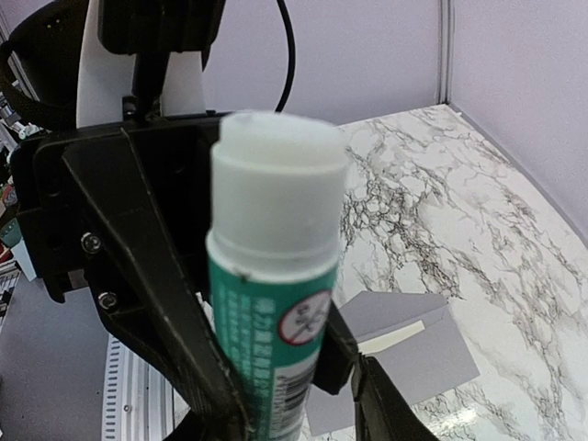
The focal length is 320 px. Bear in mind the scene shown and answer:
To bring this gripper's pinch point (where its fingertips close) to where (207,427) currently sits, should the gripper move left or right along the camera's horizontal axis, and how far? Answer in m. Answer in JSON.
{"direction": "left", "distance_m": 0.018}

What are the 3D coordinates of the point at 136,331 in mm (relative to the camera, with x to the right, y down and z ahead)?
(-42, 31, 78)

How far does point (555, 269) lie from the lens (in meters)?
0.374

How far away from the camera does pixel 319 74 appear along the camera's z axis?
71.2 cm

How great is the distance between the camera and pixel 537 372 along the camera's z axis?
0.287 meters

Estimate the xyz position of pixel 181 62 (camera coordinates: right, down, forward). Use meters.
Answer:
(-0.038, -0.057, 0.102)

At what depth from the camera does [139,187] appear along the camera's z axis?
0.067 m

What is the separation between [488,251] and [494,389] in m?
0.218

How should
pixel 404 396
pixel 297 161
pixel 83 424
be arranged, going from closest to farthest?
pixel 297 161
pixel 404 396
pixel 83 424

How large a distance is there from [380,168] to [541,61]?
40.1 centimetres

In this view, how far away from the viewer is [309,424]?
324 mm

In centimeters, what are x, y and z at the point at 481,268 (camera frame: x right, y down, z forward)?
(29.6, 7.6, 41.4)

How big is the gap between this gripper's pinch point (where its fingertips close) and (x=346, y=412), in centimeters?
29.9

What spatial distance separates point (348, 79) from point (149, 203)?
775 millimetres

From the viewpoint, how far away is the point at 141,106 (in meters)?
0.097

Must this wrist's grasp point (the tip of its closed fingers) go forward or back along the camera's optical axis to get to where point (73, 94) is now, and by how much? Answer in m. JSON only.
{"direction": "forward", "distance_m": 0.029}

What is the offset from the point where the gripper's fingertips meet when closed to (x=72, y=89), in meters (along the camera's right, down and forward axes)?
(-0.105, -0.115, 0.028)

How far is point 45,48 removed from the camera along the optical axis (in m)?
0.106

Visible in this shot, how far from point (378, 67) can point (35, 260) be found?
0.818 m

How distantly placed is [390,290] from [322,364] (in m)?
0.400

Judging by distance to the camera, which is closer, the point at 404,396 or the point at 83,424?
the point at 404,396

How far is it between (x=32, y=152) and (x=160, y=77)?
1.92 inches

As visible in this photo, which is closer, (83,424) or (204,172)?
(204,172)

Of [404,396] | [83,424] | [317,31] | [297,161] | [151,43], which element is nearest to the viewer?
[297,161]

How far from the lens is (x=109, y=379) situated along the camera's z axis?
15.77 inches

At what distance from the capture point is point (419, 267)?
443 millimetres
